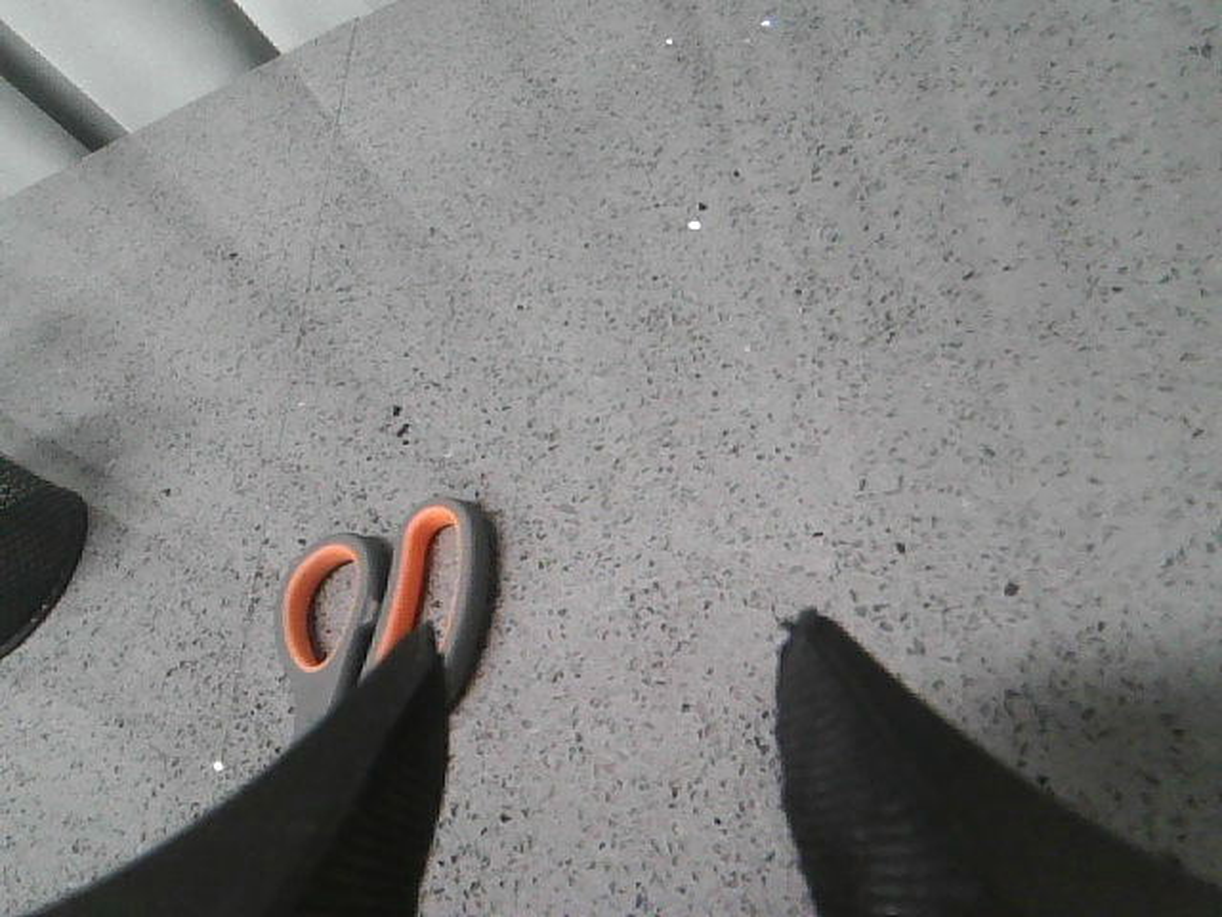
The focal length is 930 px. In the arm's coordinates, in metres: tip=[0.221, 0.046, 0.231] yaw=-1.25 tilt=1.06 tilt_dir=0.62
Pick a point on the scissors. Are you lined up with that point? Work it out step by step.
Scissors: at (384, 616)
Going straight down, the gripper lands at: (881, 868)
Error right in the image ≈ -0.132 m
Error up in the image ≈ 0.083 m
Image right, in the arm's axes = (cos(yaw), sin(yaw)) = (cos(-1.25), sin(-1.25)) = (0.315, -0.949)
Image up, in the arm's axes = (-sin(yaw), cos(yaw)) = (0.949, 0.315)
Move = error right · image right + error up · image up = -0.132 · (0.315, -0.949) + 0.083 · (0.949, 0.315) = (0.037, 0.151) m
New position = tip + move = (0.221, 0.046) + (0.037, 0.151) = (0.258, 0.197) m
Length of the move = √(0.037² + 0.151²) = 0.155 m
Lined up (within 0.02 m)? 0.155 ≥ 0.02, so no
